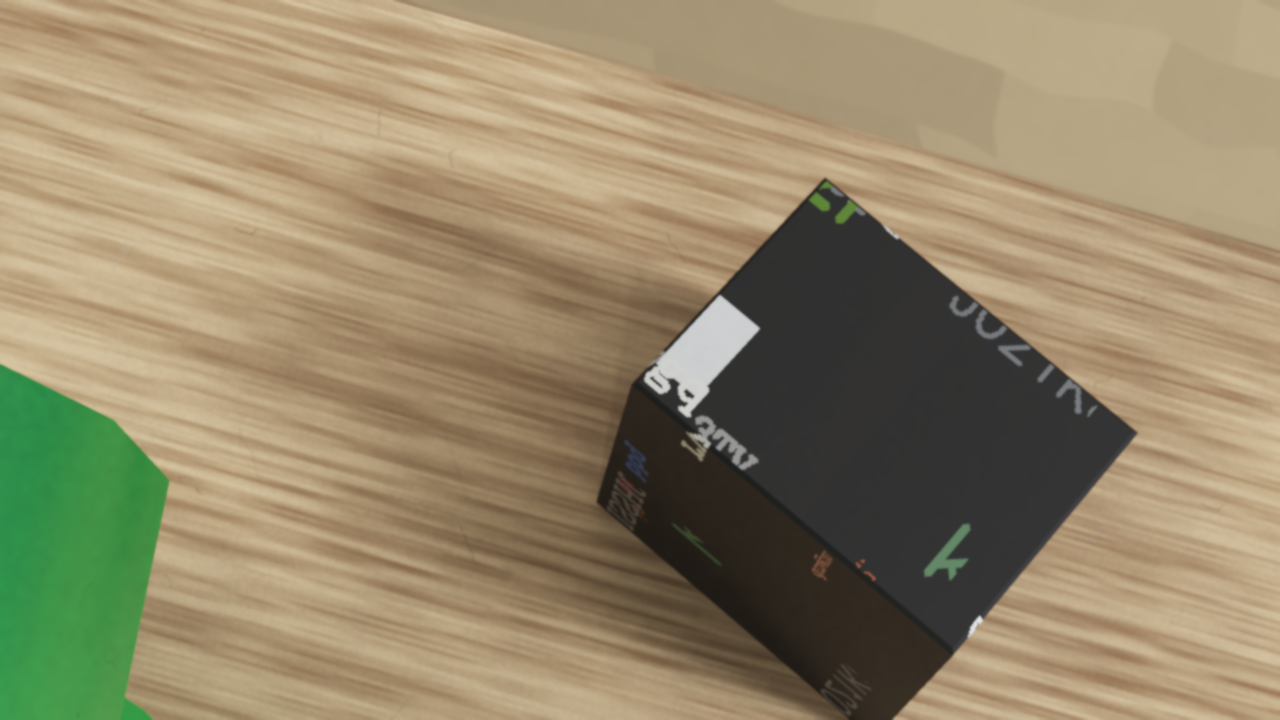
Taking the point at (887, 532) as the reference, how far behind it is the point at (961, 660) in depth?
A) 12 cm B) 7 cm
B) 7 cm
Distance of the point at (527, 262) relative to the box near (853, 456)?
A) 7 cm B) 11 cm
B) 11 cm
Depth to the point at (527, 262), please.
A) 49 cm B) 23 cm C) 105 cm D) 222 cm
A) 49 cm
